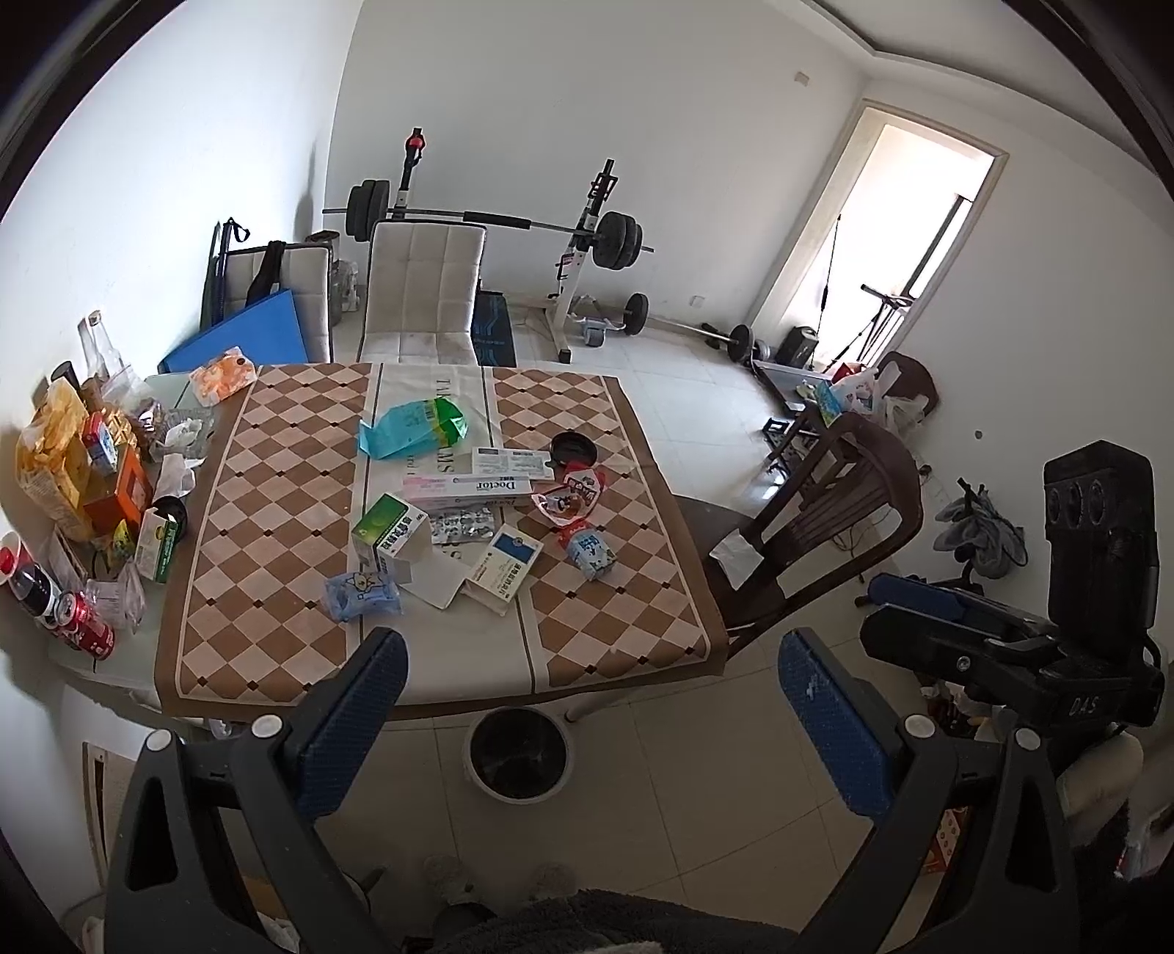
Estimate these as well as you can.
Starting at the camera, which would the arm touch after the shorter straight move, the blue wrapper or the dark chair at pixel column 822, row 514?
the blue wrapper

For a person standing opposite the camera and facing it, which side of the dark chair at pixel column 822, row 514 is the blue wrapper on from their point of view, left or right?
right

Compared with the left side of the image, does the right side show less or more of the blue wrapper?
less

